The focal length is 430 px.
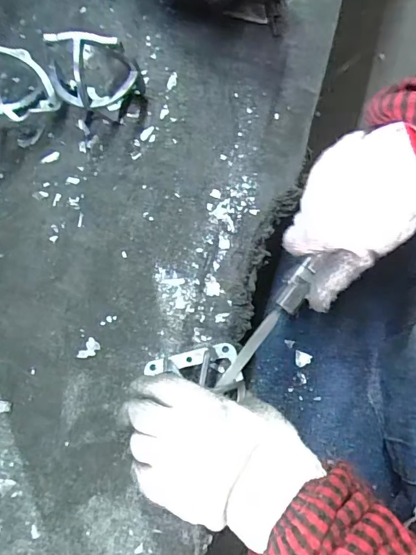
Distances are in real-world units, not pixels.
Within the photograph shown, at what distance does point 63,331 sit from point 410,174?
1.026ft

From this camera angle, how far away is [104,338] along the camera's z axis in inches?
15.40

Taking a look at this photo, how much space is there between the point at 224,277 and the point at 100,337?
124mm

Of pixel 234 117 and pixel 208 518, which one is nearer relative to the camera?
pixel 208 518

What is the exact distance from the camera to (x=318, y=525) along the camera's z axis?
0.265 m

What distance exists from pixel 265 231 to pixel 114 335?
0.167 metres

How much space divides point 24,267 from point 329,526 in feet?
1.060

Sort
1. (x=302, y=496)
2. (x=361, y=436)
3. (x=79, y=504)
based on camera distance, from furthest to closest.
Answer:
(x=361, y=436)
(x=79, y=504)
(x=302, y=496)

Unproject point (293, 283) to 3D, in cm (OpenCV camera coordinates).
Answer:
(7.3, 0.5, 37.1)

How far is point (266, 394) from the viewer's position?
440 mm

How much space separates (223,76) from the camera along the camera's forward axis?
17.13 inches

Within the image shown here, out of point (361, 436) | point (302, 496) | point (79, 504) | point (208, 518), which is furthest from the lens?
point (361, 436)

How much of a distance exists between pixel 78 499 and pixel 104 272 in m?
0.195

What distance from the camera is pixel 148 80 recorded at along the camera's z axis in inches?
17.06

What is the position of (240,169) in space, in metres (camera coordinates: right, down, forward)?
(0.032, -0.104, 0.416)

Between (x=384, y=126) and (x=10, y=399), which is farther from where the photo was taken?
(x=10, y=399)

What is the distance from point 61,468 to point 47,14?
18.17 inches

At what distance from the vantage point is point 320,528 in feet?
0.867

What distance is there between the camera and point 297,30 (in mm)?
435

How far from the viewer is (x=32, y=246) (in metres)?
0.406

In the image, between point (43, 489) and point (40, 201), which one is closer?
point (43, 489)

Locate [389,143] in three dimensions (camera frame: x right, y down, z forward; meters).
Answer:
(0.135, -0.100, 0.322)

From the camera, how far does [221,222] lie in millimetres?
406
